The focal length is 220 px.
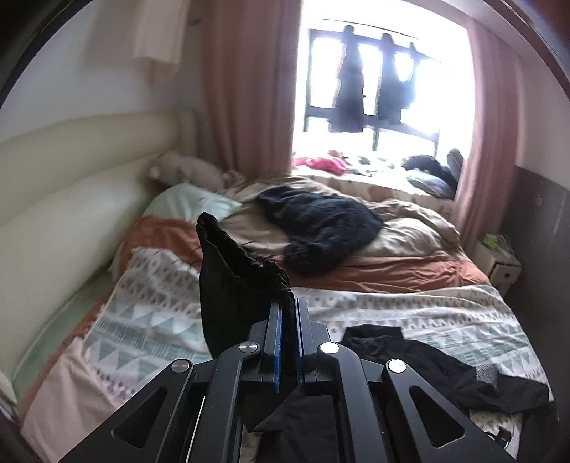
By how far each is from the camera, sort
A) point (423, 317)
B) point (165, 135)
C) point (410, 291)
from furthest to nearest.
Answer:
1. point (165, 135)
2. point (410, 291)
3. point (423, 317)

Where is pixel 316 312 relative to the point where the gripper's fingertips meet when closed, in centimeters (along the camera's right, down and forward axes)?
(9.5, 16.9, 53.4)

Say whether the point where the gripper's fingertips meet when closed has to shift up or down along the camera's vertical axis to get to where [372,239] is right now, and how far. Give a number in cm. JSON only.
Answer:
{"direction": "up", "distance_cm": 7.0}

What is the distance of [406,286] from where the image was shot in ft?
2.521

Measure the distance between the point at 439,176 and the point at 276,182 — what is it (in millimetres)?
1414

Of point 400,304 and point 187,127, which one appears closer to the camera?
point 400,304

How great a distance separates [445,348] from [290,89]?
1.529m

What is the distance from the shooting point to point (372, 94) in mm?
1503

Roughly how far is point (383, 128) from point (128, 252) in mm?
2519

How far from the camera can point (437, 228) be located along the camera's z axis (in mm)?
1017

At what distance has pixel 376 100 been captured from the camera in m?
1.492

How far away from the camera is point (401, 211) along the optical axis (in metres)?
1.168

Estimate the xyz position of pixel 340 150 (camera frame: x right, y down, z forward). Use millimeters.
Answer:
(517, -932, 1913)

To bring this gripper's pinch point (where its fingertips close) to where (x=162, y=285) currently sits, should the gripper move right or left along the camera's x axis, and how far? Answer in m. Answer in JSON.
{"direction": "left", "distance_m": 0.429}

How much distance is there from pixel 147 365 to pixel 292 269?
0.590 meters

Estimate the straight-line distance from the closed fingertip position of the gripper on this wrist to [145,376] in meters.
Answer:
0.540

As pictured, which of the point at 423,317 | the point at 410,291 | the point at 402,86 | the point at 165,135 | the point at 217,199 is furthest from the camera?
the point at 402,86

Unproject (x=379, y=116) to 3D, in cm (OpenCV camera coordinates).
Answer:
(84.2, -118.2, 159.6)

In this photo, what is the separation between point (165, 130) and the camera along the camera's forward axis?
1093 mm

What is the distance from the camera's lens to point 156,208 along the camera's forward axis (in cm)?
87.4

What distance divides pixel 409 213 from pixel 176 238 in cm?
121.4

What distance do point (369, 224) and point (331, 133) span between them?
1.087 meters

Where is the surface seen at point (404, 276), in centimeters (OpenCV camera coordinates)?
(48.7, 12.0, 81.3)

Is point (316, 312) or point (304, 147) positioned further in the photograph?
point (304, 147)

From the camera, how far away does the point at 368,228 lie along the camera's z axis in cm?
92.8

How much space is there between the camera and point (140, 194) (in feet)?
3.012

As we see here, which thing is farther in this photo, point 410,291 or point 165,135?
point 165,135
